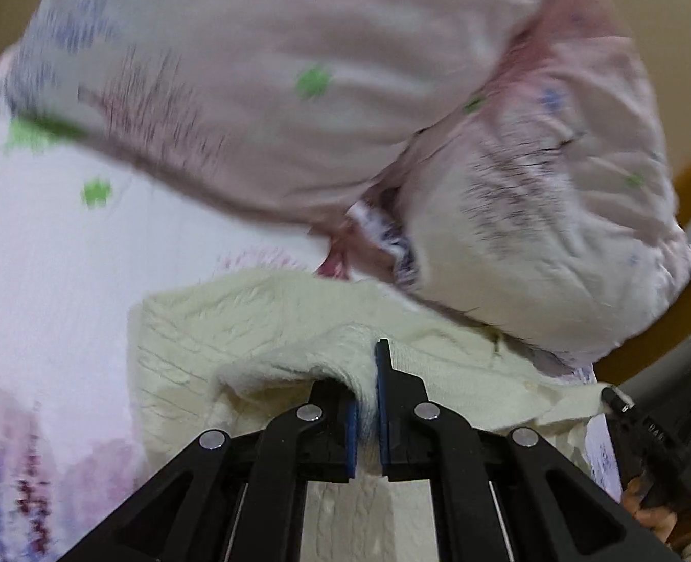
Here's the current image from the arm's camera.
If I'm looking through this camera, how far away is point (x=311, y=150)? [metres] about 0.199 metres
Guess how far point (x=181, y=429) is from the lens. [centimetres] about 12.3 centimetres
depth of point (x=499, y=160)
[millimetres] about 223 millimetres
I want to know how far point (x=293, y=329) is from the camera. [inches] about 7.8 inches
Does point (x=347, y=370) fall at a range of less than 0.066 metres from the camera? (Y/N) N
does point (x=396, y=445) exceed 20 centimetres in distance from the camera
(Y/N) N
